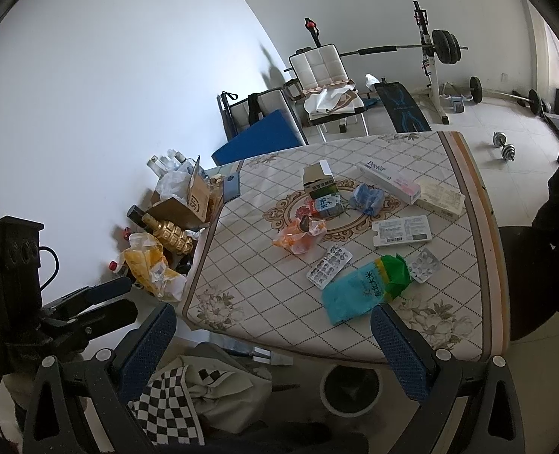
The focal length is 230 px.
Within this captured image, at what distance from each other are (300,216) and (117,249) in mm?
724

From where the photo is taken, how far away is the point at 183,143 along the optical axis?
1.049 meters

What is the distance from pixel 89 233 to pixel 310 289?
2.665 ft

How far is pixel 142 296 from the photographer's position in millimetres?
828

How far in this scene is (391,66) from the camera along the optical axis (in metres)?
1.641

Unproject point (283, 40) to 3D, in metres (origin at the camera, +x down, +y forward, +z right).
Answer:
(-1.776, 1.688, 0.054)

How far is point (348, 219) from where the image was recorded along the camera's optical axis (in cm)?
60.4

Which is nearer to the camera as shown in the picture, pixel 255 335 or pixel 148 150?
pixel 255 335

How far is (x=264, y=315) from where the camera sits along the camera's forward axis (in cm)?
55.4

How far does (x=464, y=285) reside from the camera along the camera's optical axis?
373mm

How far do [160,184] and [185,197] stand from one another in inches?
4.38

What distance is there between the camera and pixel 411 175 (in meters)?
0.584

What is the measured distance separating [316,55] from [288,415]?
94.74 inches

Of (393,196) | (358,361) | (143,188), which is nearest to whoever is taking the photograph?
(358,361)

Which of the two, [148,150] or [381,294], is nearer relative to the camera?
[381,294]

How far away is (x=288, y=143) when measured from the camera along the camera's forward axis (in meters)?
1.256

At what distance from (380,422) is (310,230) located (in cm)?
99.7

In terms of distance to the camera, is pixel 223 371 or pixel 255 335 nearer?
pixel 255 335

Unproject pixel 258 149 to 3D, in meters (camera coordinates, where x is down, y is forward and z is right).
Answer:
(-0.423, 1.221, -0.113)

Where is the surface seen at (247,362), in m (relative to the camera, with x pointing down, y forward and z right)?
(0.711, 1.066, -0.164)

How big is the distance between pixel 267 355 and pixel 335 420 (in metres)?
0.530

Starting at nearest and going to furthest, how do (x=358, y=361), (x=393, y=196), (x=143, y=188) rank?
(x=358, y=361) → (x=393, y=196) → (x=143, y=188)

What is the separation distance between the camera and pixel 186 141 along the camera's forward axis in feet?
3.499
